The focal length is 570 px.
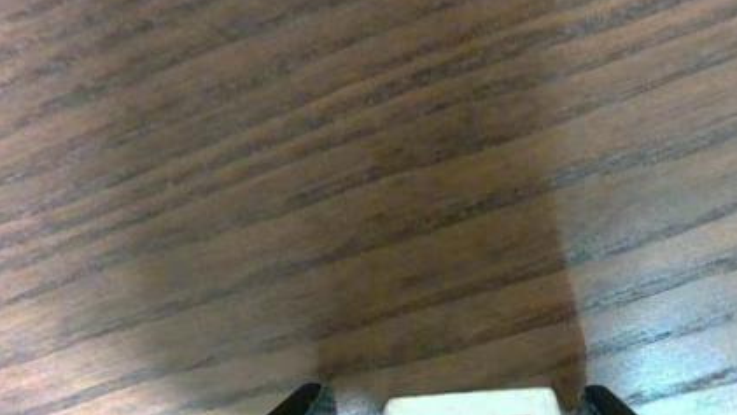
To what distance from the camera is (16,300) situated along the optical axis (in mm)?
104

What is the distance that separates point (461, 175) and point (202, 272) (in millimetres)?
45

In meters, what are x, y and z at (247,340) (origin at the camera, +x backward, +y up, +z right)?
(-0.100, -0.023, -0.020)

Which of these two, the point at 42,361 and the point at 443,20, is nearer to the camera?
the point at 443,20

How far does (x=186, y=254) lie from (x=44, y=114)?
30 mm

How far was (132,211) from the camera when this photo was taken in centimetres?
9.7

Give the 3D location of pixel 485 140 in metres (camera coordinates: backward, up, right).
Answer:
(-0.085, 0.010, 0.018)

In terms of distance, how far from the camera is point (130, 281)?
0.10 meters

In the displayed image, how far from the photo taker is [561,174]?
8.5 cm

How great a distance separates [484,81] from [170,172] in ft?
0.17

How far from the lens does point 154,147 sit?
3.66 inches

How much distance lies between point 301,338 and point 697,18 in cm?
8.0

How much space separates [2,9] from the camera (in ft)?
0.30

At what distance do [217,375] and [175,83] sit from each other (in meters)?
0.05

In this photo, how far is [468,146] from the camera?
0.281 feet

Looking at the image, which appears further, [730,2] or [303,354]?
[303,354]

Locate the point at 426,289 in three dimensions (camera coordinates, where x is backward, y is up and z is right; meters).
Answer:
(-0.093, -0.013, 0.010)

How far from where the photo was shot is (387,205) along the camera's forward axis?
0.09 m

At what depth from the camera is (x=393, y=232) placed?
3.59 inches

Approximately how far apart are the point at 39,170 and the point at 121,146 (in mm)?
14
